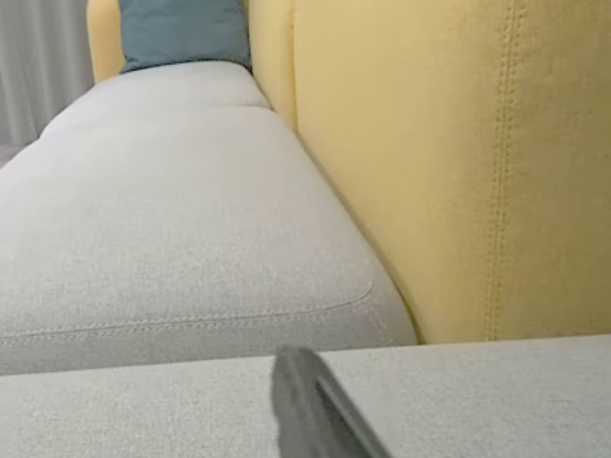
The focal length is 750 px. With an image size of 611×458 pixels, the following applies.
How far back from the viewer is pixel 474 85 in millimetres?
584

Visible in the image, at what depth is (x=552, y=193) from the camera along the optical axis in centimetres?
57.4

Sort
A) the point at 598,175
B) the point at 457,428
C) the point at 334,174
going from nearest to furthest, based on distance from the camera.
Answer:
the point at 457,428
the point at 598,175
the point at 334,174

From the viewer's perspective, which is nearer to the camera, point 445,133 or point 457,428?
point 457,428

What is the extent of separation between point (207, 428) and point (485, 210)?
1.018ft

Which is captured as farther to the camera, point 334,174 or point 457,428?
point 334,174

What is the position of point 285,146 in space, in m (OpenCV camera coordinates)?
(-0.034, -0.128, 1.221)

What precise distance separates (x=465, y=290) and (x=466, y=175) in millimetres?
90

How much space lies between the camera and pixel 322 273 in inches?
27.26

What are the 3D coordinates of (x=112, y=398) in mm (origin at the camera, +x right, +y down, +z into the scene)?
(-107, 96, 404)

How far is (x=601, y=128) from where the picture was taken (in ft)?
1.835

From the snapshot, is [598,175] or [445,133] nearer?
[598,175]

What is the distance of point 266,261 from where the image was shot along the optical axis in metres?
0.696

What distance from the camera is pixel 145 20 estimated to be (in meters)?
2.698

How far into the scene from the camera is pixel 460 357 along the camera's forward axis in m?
0.462

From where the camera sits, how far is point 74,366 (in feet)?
1.996

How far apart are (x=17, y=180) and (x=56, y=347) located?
533 millimetres

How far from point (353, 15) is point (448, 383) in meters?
0.650

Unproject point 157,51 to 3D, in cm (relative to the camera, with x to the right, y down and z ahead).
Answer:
(-52.3, -63.2, 268.3)

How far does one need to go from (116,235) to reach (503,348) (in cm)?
40.9

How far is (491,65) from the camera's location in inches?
22.49

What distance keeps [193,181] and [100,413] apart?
59.3cm

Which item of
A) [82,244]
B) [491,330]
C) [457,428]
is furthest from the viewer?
[82,244]
